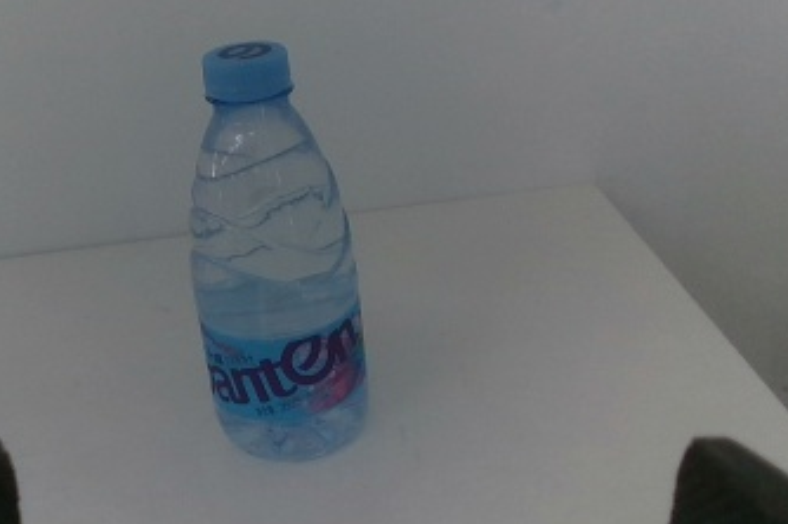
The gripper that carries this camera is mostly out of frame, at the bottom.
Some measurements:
Input: Straight-line distance, gripper fingertips to the bottle seen at (274, 265)? (Unit: millimeters) Number only.
Output: 278
Input: Does the blue cap seen at (248, 76) sit on the left-hand side of the gripper in this picture?
Output: Yes.
Input: How far should I advance the hand so its fingertips are level with the blue cap seen at (248, 76)? (Unit: millimeters) Number only.
Output: 271
